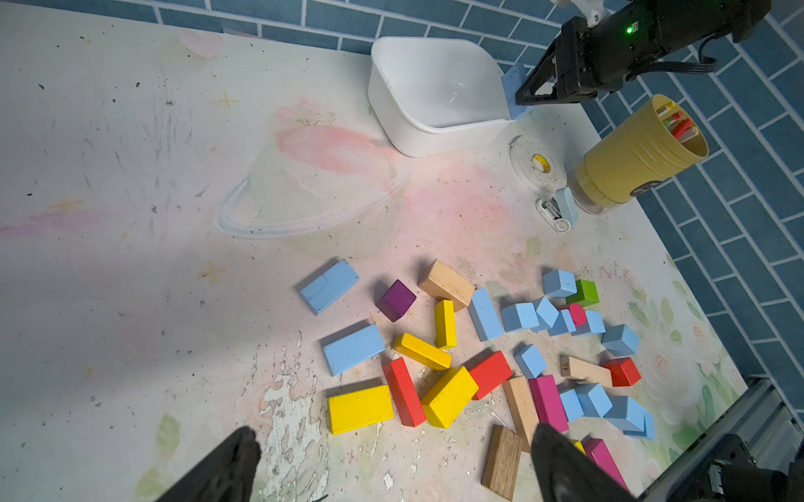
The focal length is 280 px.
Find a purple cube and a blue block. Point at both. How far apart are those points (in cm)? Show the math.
Purple cube: at (398, 300), depth ≈ 30.7 cm
Blue block: at (333, 283), depth ≈ 30.4 cm
Gap in the image plane ≈ 7.2 cm
Depth gap = 30.7 − 30.4 = 0.3 cm
Total distance = √(gap in the image plane² + depth gap²) = √(7.2² + 0.3²) = 7.2 cm
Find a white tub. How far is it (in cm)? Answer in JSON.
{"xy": [436, 96], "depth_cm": 50.3}
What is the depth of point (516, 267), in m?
0.423
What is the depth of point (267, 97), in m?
0.380
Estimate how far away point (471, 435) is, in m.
0.310
